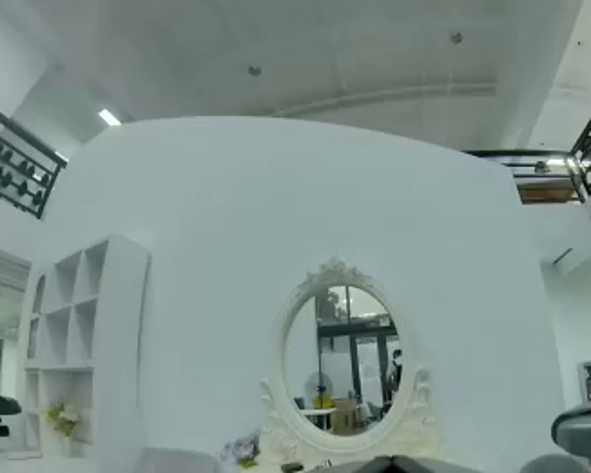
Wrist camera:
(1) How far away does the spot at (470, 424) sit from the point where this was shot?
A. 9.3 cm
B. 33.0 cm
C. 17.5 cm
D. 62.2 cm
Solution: D. 62.2 cm
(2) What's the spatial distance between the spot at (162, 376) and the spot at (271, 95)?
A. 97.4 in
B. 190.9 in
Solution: B. 190.9 in
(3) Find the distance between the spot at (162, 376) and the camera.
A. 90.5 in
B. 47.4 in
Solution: B. 47.4 in
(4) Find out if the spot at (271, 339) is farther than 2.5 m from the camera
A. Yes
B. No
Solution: B. No
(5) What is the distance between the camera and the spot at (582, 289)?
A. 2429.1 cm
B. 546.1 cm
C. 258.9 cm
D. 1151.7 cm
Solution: C. 258.9 cm
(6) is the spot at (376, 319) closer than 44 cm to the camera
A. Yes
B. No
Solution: B. No
